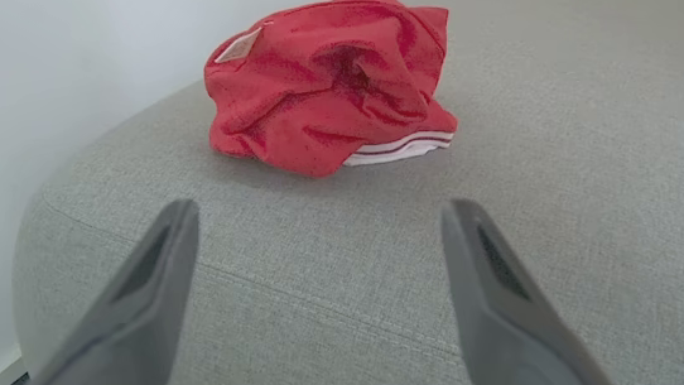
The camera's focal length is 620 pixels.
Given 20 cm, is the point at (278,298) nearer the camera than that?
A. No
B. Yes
A.

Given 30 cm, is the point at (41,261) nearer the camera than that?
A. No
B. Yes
A.

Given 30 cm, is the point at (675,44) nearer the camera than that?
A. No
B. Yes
A.

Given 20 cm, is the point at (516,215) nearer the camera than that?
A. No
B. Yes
A.

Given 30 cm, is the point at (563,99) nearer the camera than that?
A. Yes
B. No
B.

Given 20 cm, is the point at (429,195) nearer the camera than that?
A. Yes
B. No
B.

